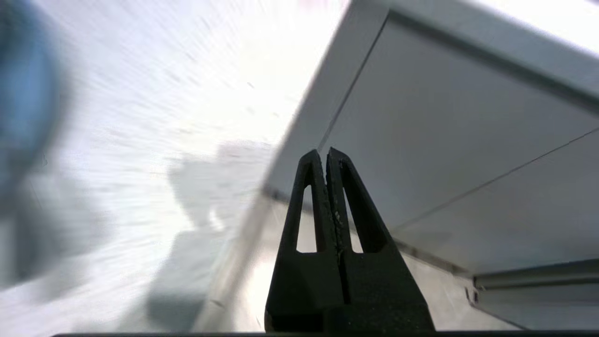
> How far is the blurred blue dish at pixel (24, 107) from me, looking through this camera? (Unit: metres) Digits only.
0.165
> distance from camera to the surface at (57, 28)? (Unit: metres) Digits only.
0.184
> is the camera less than 0.069 metres away from the surface at (73, 90)
Answer yes or no.
No.
> For this image, determine the depth of the surface at (148, 90). (Unit: metres) Digits only.
0.176
> Based on this photo, what's the distance between the blurred blue dish at pixel (24, 107) and the surface at (201, 41)? (Unit: metres) Digits only.
0.104
